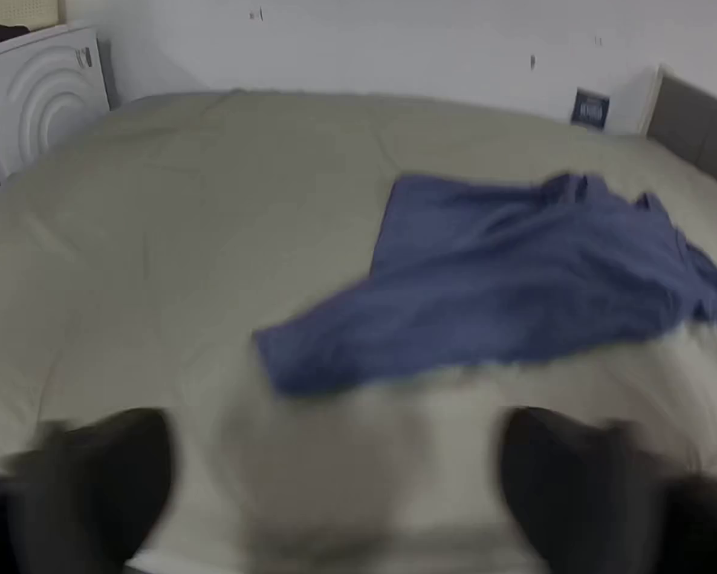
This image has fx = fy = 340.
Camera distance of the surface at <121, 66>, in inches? 37.5 in
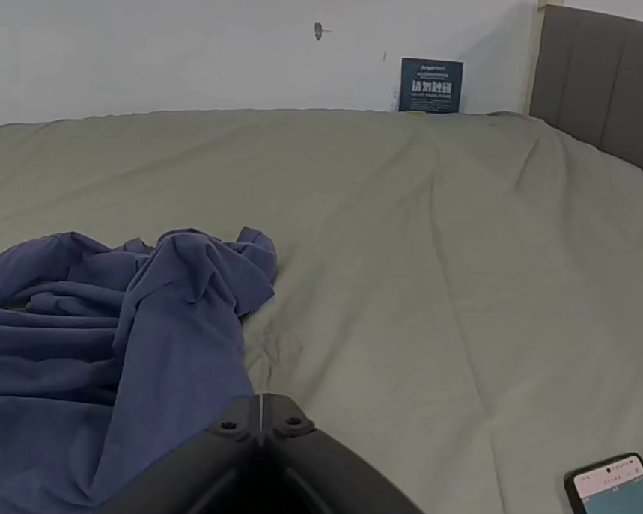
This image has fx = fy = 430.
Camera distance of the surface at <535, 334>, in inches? 14.8 in
